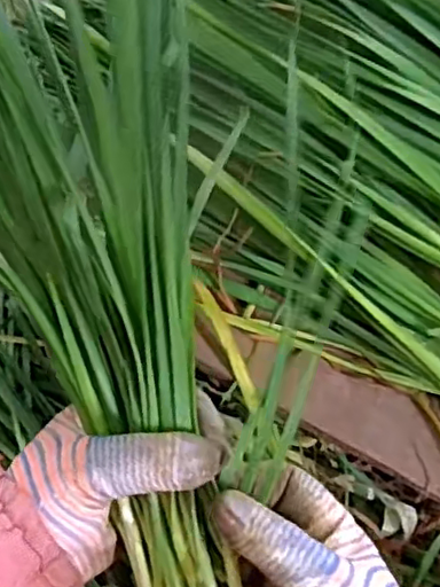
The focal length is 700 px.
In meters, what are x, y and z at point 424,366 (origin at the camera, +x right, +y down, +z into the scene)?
(0.112, 0.042, 0.413)

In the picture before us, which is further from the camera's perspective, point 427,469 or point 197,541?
point 427,469

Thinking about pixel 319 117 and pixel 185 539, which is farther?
pixel 319 117

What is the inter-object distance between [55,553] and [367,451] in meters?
0.203

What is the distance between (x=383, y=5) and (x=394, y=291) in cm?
17.3

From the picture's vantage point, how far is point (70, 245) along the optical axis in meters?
0.294

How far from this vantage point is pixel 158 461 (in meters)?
0.293

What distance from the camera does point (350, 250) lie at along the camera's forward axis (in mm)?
427

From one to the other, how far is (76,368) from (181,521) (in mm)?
83

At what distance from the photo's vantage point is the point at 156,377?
11.92 inches

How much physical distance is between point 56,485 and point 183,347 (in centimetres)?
8.1

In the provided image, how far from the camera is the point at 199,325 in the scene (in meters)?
0.425

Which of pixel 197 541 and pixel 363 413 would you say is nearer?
pixel 197 541

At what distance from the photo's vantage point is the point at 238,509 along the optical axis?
11.86 inches

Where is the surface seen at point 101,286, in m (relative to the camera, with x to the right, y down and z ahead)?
(-0.051, -0.003, 0.297)

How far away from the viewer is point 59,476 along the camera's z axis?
0.293m

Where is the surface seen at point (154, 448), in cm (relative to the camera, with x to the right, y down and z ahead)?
(-2.9, 6.6, 29.5)

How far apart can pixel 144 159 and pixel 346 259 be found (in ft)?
0.560

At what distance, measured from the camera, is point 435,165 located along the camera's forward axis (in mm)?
417

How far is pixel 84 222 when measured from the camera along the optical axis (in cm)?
29.0

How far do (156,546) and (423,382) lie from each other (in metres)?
0.186
